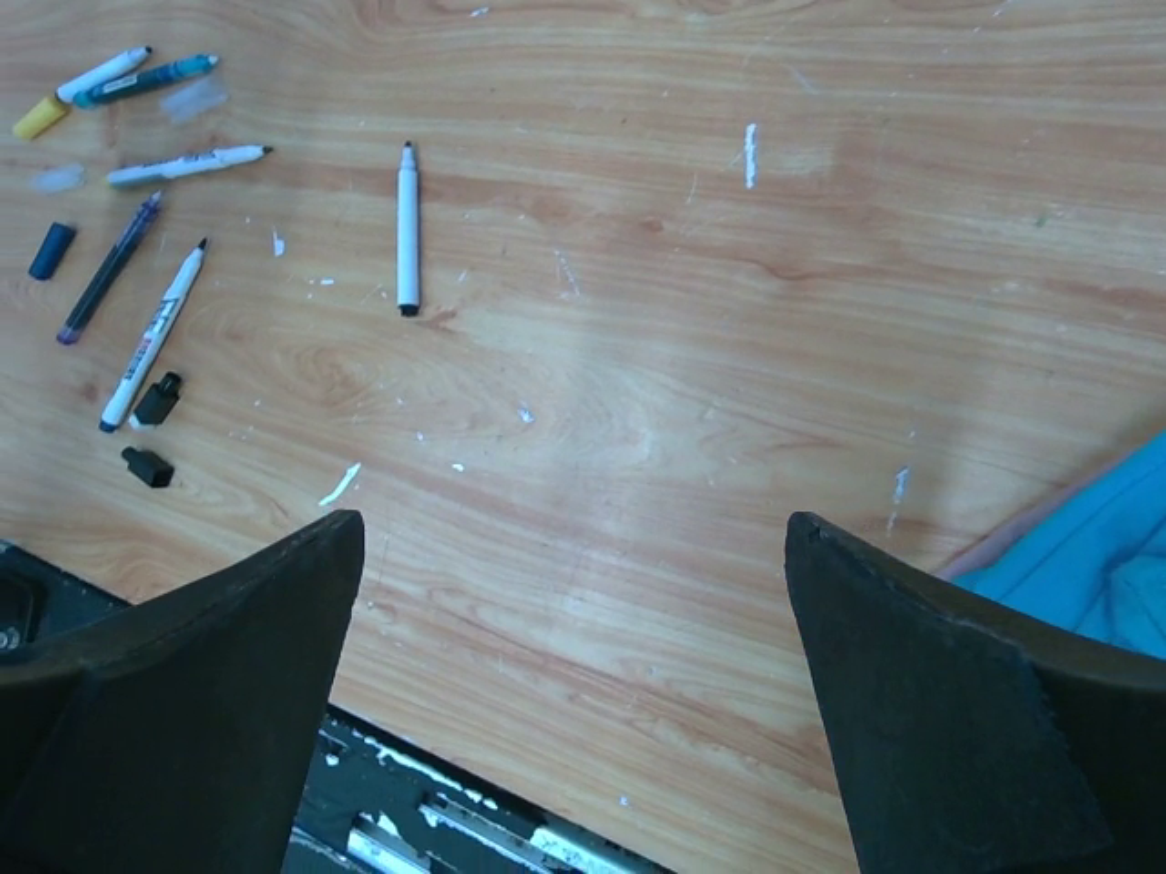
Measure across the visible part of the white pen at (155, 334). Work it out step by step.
Actual size ≈ 13.1 cm
Endpoints: (105, 430), (205, 239)
Size in pixels = √((205 − 105)² + (430 − 239)²) = 216 px
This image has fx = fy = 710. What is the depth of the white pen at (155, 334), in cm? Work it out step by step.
Depth = focal length × actual size ÷ size in pixels = 710 × 13.1 ÷ 216 = 43.1 cm
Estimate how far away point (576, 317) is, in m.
0.314
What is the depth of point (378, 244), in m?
0.357
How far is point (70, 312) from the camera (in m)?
0.452
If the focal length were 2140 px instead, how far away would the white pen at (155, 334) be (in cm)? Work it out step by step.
Depth = focal length × actual size ÷ size in pixels = 2140 × 13.1 ÷ 216 = 129.8 cm
